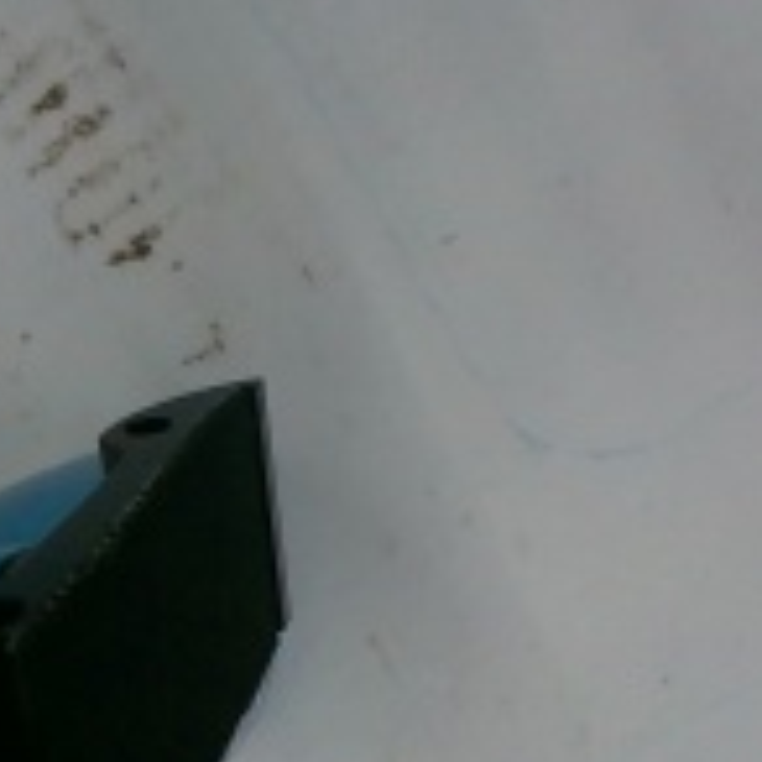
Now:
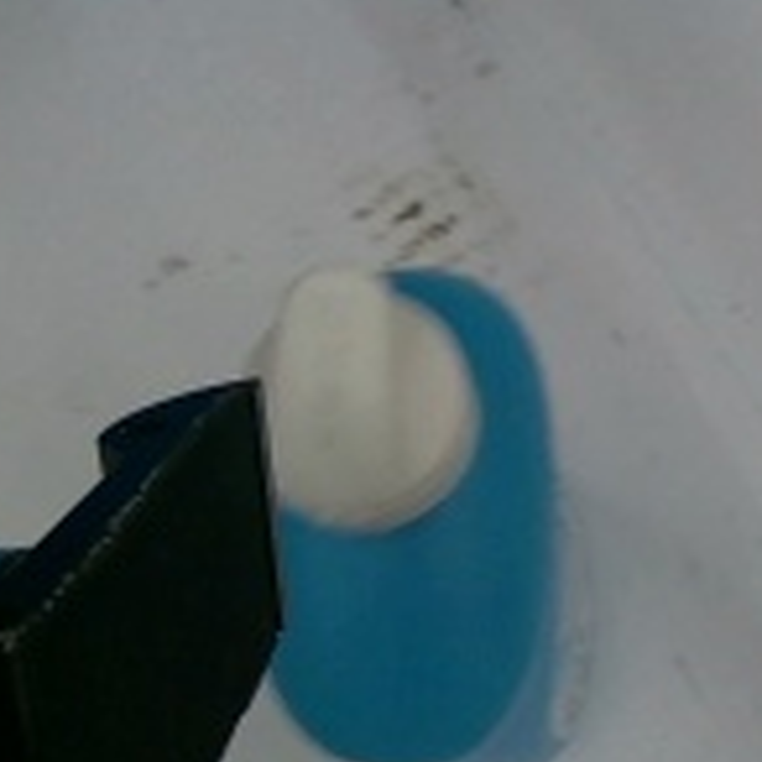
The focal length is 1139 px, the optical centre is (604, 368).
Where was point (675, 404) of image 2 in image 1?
[374, 359]
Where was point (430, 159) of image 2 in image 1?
[70, 22]
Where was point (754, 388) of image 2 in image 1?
[465, 343]
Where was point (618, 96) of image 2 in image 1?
out of view
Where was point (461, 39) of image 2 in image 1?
out of view
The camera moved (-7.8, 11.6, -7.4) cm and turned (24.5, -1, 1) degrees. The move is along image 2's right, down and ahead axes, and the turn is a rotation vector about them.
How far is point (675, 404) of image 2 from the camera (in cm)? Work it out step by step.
Same point in image 1: (374, 359)
Lens distortion: small
With the camera's turn undone = (374, 359) rotated by (-24.5, 1, -1) degrees = (378, 880)
Parallax in y = 880 - 404 = 476 px
Pixels from centre = 880 - 368 = 512 px
Depth = (focal length × move down - pixels from centre × move ahead) / parallax = (1139 × 11.6 - 512 × (-7.4)) / 476 = (13212.4 - (-3788.8)) / 476 = 17001.2 / 476 = 35.7 cm
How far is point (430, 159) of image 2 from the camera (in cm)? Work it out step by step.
Same point in image 1: (70, 22)
Lens distortion: small
With the camera's turn undone = (70, 22) rotated by (-24.5, 1, -1) degrees = (110, 530)
Parallax in y = 530 - 159 = 371 px
Pixels from centre = 530 - 368 = 162 px
Depth = (focal length × move down - pixels from centre × move ahead) / parallax = (1139 × 11.6 - 162 × (-7.4)) / 371 = (13212.4 - (-1198.8)) / 371 = 14411.2 / 371 = 38.8 cm
